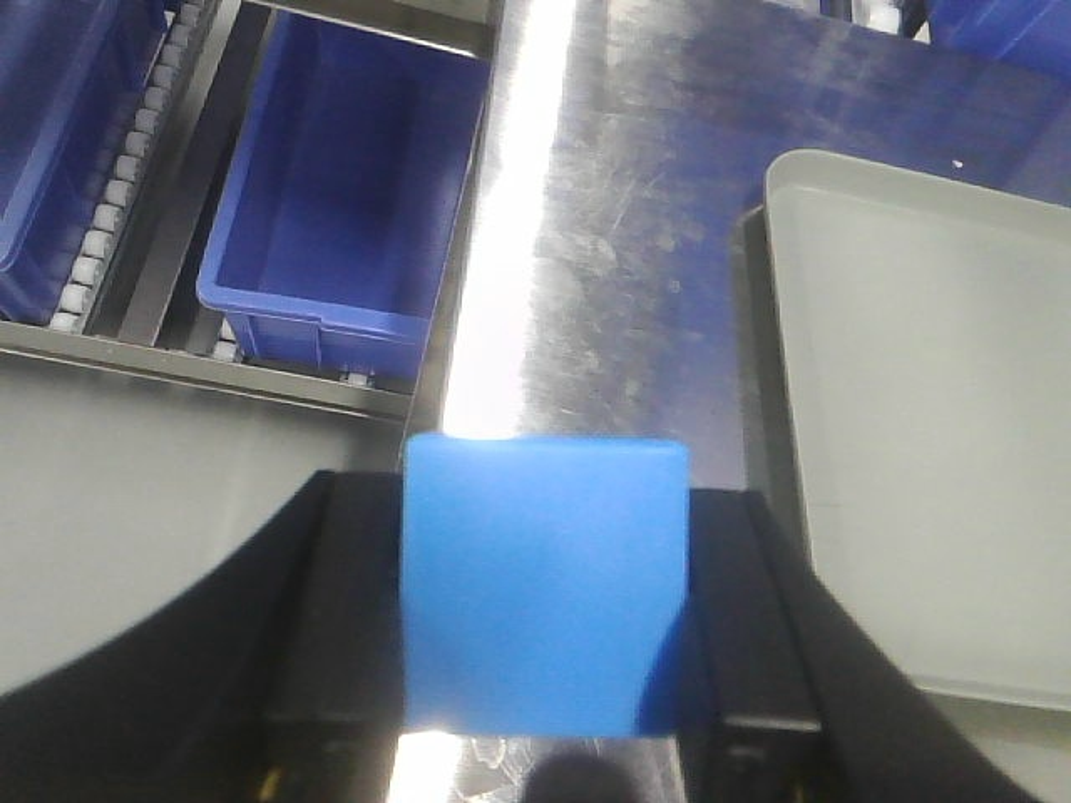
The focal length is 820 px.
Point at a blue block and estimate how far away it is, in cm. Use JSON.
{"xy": [544, 544], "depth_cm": 9.7}
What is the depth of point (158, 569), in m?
1.02
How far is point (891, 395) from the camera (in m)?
0.34
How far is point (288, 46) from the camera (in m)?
0.90
